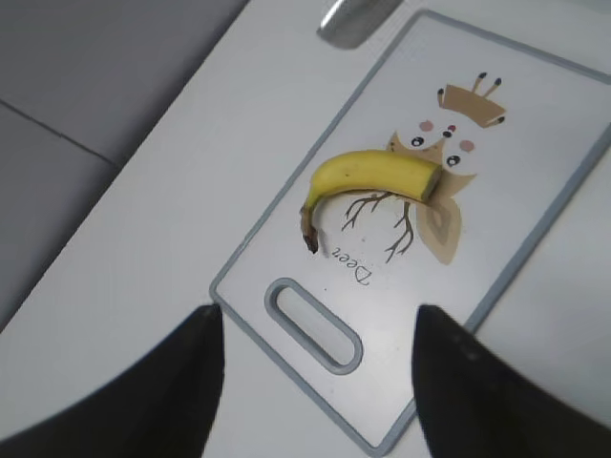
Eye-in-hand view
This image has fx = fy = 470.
Give an estimate of the distance between the point at 437,419 and the board at 534,162. (Unit: cm)
Don't guess: give missing if it isn't shown.
34.3

I want to know how far the banana is from the camera. (Unit: cm)
Don't guess: give missing if it isn't shown.
41.1

